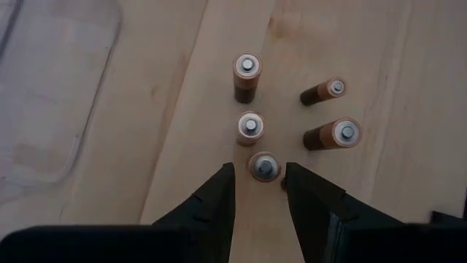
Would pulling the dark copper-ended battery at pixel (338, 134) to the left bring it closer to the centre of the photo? yes
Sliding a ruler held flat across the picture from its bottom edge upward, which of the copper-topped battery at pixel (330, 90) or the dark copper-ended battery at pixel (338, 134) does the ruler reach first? the dark copper-ended battery
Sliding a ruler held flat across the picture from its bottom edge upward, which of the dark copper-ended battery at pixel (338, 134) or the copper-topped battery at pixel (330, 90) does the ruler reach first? the dark copper-ended battery
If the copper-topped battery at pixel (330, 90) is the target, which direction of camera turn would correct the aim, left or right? right
